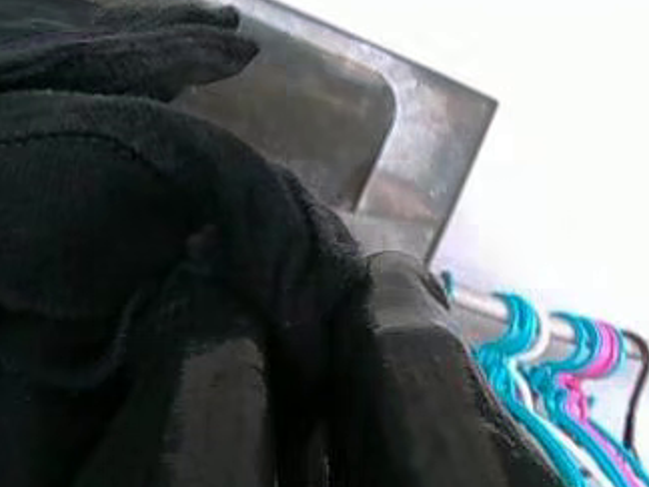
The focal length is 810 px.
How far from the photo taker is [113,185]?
83 mm

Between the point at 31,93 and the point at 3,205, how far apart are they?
1.6 centimetres

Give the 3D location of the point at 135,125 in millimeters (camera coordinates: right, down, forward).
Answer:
(-20, -12, 84)

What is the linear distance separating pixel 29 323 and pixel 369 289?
35 millimetres

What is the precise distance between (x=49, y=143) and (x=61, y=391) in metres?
0.026

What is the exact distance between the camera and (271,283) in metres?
0.081

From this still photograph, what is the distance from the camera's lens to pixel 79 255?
0.267 feet

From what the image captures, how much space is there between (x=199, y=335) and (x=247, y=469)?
0.63 inches

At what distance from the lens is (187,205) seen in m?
0.085

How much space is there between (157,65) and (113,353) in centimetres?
4.2

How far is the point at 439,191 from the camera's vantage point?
1.942 feet

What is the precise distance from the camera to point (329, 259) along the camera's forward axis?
8.2 cm

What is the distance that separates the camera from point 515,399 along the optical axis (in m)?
0.594

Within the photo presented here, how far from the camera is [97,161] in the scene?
0.082 metres

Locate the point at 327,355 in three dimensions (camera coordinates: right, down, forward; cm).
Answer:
(0.0, 1.1, 8.2)

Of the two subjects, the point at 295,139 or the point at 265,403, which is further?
the point at 295,139

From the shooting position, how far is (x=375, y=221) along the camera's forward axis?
572mm

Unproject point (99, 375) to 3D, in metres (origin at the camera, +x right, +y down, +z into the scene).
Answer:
(-0.024, 0.014, 0.083)
